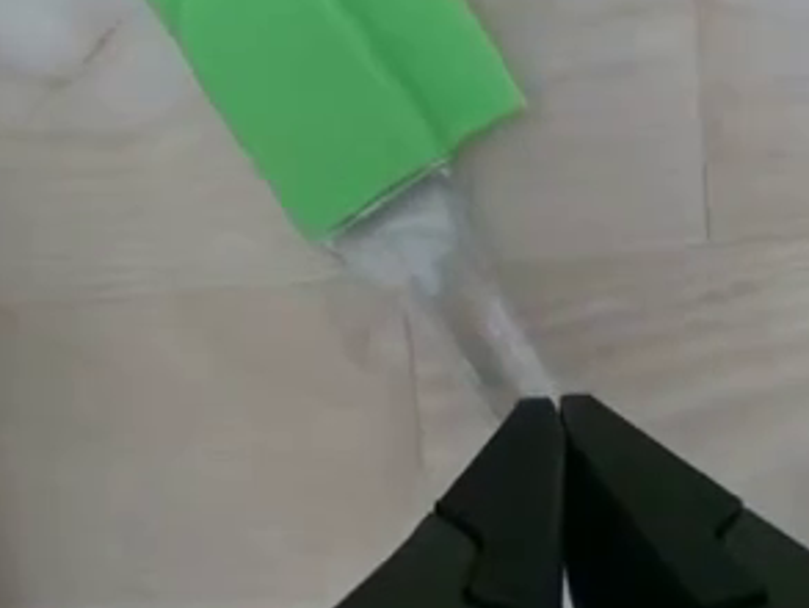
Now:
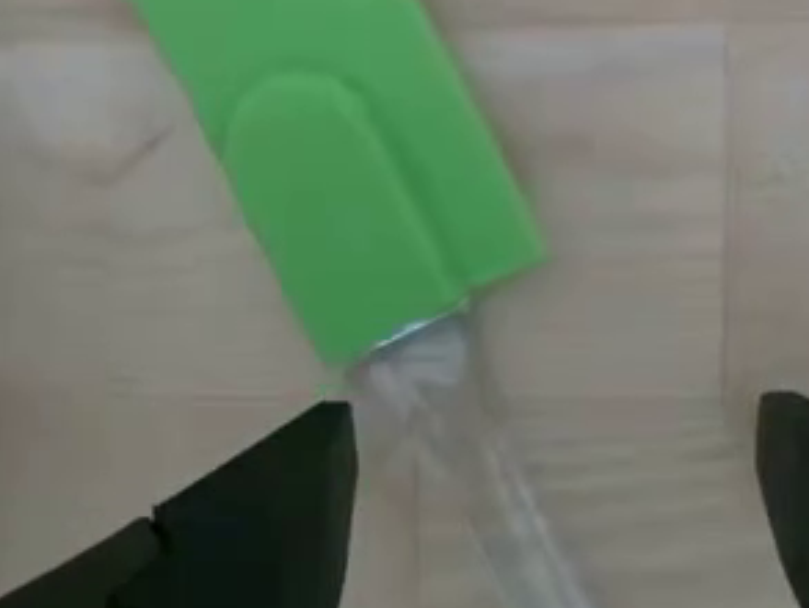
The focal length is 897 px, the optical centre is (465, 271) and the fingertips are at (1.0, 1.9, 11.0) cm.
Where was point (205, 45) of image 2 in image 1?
out of view
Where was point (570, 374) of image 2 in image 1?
[558, 228]
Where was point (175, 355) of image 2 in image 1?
[161, 250]
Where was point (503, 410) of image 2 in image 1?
[496, 270]
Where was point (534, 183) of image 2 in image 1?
[503, 32]
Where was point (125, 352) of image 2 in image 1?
[111, 254]
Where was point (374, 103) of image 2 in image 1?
out of view
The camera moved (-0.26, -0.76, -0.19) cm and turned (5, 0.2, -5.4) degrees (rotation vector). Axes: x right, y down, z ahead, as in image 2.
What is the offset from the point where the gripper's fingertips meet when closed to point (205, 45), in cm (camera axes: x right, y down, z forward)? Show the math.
In image 1: out of view, so can't triangulate
Depth ≈ 12.0 cm
Right of the camera = (x - centre x) × depth / focal length = (205 - 465) × 12.0 / 897 = -3.5 cm
Down from the camera = (y - centre y) × depth / focal length = (45 - 271) × 12.0 / 897 = -3.0 cm
From the fingertips = (right, down, depth) - fingertips = (-3.5, -3.0, 12.0) - (1.0, 1.9, 11.0) = (-4.5, -4.9, 1.0) cm
Between the fingers? no
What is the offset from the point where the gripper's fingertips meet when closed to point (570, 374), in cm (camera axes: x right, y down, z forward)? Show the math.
In image 1: (558, 228)
Lens distortion: small
Corrected for the turn = (558, 228) rotated by (-5, -0.2, 5.4) degrees = (555, 315)
Disparity in y = 315 - 374 = -59 px
Pixels from centre = 315 - 271 = 44 px
Depth = (focal length × move down - pixels from centre × move ahead) / disparity = (897 × (-0.76) - 44 × (-0.19)) / (-59) = (-681.72 - (-8.36)) / (-59) = -673.36 / (-59) = 11.4 cm
Right of the camera = (x - centre x) × depth / focal length = (570 - 465) × 11.4 / 897 = 1.3 cm
Down from the camera = (y - centre y) × depth / focal length = (374 - 271) × 11.4 / 897 = 1.3 cm
From the fingertips = (right, down, depth) - fingertips = (1.3, 1.3, 11.4) - (1.0, 1.9, 11.0) = (0.3, -0.6, 0.4) cm
Between the fingers? maybe
